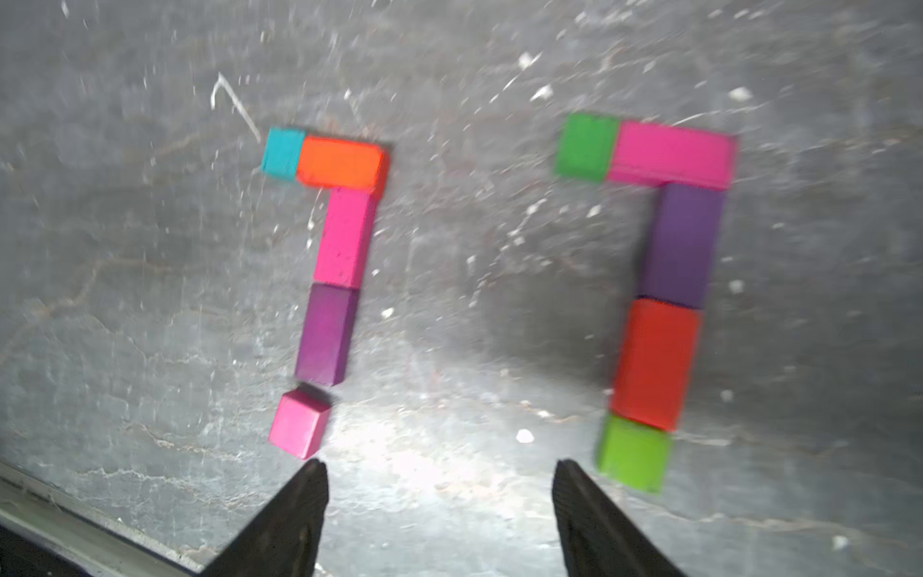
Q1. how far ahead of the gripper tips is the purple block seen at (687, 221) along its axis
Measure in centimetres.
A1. Something like 10.9 cm.

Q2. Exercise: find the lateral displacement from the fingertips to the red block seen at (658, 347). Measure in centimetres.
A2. I'd say 11.3 cm to the right.

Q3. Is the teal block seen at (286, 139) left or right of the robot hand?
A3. Left.

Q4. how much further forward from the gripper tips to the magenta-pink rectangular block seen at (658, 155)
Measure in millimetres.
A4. Roughly 129 mm.

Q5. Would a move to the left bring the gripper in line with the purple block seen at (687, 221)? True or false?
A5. false

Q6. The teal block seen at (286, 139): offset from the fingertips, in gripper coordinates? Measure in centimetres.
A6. Measured from the fingertips in the gripper frame, the teal block seen at (286, 139) lies 11.3 cm to the left, 7.4 cm up and 18.3 cm forward.

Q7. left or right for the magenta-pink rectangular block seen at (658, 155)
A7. For the magenta-pink rectangular block seen at (658, 155), it's right.

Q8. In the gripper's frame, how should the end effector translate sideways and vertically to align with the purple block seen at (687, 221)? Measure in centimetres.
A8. The in-plane displacement from the gripper axis to the purple block seen at (687, 221) amounts to 12.9 cm to the right and 4.1 cm up.

